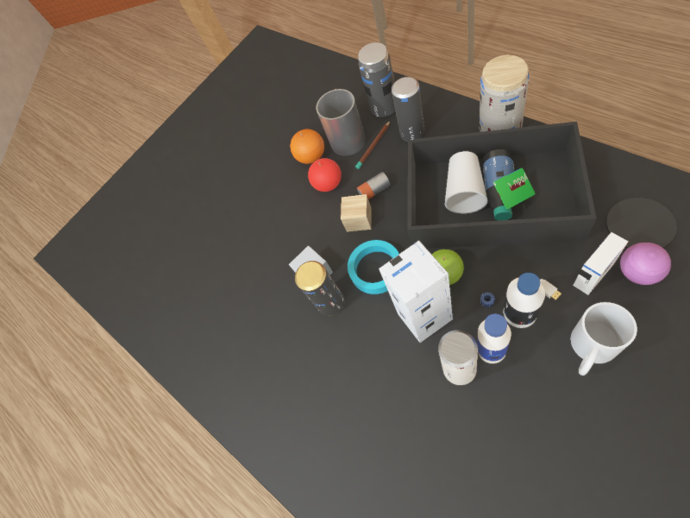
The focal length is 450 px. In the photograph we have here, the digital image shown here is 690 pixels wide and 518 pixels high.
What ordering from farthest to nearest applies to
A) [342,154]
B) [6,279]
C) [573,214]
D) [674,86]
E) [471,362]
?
[6,279] > [674,86] > [342,154] > [573,214] > [471,362]

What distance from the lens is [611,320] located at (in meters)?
0.691

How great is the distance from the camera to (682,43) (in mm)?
1880

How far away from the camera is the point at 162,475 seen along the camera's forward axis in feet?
5.306

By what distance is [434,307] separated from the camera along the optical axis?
0.683 meters

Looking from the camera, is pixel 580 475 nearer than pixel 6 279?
Yes

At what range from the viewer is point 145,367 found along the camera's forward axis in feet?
2.907

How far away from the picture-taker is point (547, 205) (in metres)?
0.828

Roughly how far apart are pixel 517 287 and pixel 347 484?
0.400m

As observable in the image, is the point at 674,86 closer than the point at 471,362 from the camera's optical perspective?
No

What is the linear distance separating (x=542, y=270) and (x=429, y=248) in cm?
19.9

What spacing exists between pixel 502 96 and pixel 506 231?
24.2cm

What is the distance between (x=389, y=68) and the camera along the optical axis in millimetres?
913

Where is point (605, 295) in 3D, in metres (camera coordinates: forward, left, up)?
(0.738, -0.425, -0.060)

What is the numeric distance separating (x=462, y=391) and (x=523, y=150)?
1.552ft

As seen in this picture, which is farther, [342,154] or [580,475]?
[342,154]

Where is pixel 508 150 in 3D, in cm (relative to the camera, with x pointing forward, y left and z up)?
(87.8, -31.7, 21.0)

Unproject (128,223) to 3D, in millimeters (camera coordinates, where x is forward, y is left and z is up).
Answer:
(1065, 508, 84)

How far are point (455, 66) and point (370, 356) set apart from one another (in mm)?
1779

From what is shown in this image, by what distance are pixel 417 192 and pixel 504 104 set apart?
0.732ft

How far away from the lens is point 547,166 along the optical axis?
86.2 cm

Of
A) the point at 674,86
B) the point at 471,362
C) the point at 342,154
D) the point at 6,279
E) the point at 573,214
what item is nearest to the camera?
the point at 471,362

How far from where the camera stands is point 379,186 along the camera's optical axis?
907 mm
